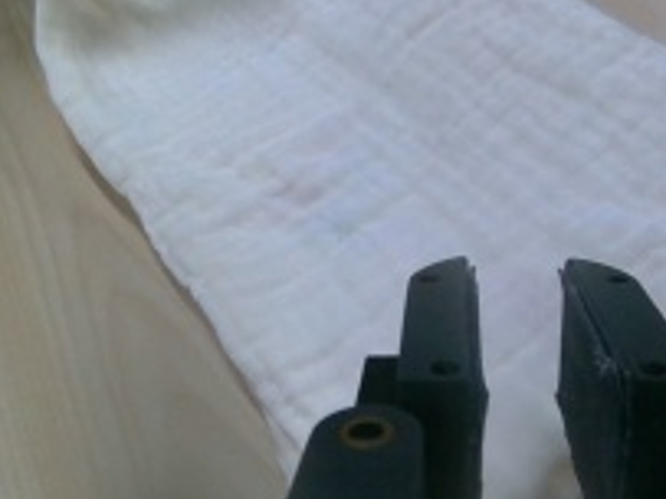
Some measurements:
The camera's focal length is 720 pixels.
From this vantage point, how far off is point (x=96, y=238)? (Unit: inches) I'd estimate 8.9 inches.
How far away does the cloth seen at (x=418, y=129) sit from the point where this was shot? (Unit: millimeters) The depth is 198 millimeters.
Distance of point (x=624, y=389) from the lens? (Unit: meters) Roughly 0.068 meters from the viewpoint.
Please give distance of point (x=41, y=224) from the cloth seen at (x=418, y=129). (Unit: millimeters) That's roughly 122 millimeters.
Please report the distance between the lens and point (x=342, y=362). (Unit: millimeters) I'd say 161 millimeters.
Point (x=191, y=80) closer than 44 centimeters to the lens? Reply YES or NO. YES
